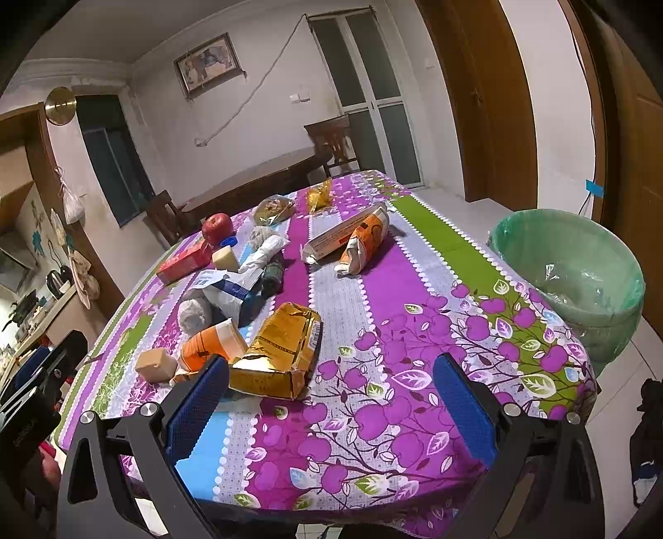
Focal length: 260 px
crumpled gold wrapper position in the image: (278, 350)
distance from camera to pixel (366, 148) (mm): 2357
orange wrapper in view: Y
camera range to pixel (314, 289) (mm): 301
